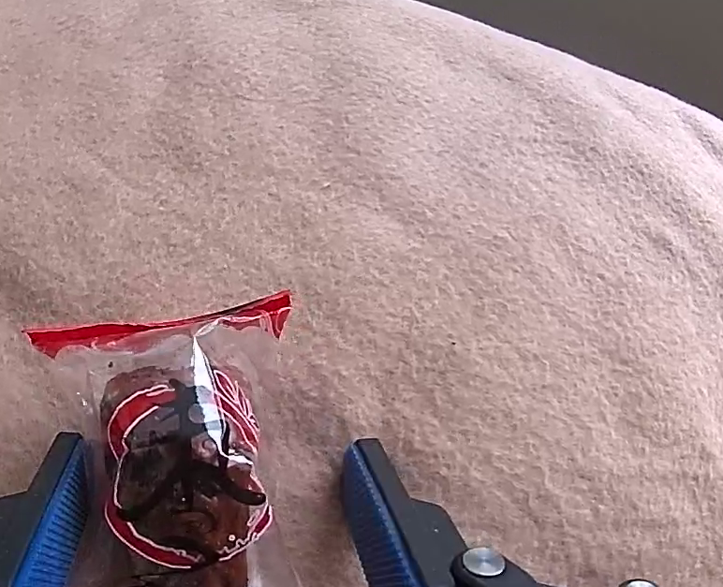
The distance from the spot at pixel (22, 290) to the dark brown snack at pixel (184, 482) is 9 cm.
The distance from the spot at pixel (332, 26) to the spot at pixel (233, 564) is 20 cm.
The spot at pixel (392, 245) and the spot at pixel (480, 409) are 5 cm apart.
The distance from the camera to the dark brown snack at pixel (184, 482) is 10 cm.
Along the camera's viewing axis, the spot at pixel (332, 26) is 22 cm out.
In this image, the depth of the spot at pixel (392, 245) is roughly 16 cm.
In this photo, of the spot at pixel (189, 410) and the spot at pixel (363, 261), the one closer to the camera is the spot at pixel (189, 410).
